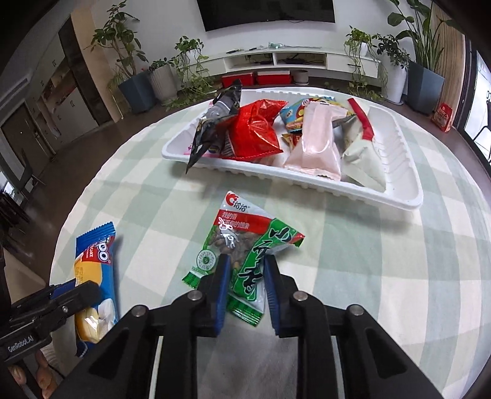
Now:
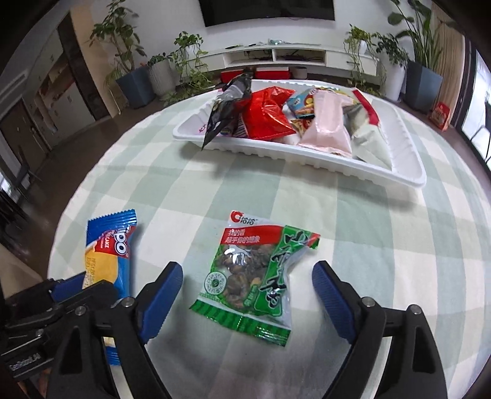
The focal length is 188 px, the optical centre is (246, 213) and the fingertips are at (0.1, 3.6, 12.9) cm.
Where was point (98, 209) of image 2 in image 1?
[93, 225]
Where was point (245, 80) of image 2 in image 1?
[233, 94]
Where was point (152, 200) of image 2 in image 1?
[143, 221]
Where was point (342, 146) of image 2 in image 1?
[329, 167]
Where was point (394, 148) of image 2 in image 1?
[390, 162]
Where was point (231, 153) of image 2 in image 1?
[219, 172]
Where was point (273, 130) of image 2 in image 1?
[259, 149]
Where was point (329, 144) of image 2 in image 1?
[315, 165]
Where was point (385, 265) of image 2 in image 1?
[370, 294]
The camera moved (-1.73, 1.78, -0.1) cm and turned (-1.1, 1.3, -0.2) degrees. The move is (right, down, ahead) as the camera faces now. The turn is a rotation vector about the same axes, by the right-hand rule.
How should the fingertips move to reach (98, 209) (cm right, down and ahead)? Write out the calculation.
Match in image 1: (93, 225)
Lens distortion: too large to triangulate
Estimated depth ≈ 18.8 cm
Right of the camera ≈ -19.2 cm
Down from the camera ≈ -0.4 cm
Offset = (right, down, depth) - fingertips = (-19.2, -0.4, 18.8) - (0.1, 3.6, 12.9) = (-19.3, -4.0, 5.9) cm
Would the fingertips close on that exact spot? no
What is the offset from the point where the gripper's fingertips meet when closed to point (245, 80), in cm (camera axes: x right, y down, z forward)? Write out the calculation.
Match in image 1: (233, 94)
Lens distortion: too large to triangulate
Estimated depth ≈ 18.6 cm
Right of the camera ≈ -0.1 cm
Down from the camera ≈ -16.0 cm
Offset = (right, down, depth) - fingertips = (-0.1, -16.0, 18.6) - (0.1, 3.6, 12.9) = (-0.2, -19.6, 5.7) cm
Would the fingertips close on that exact spot? no
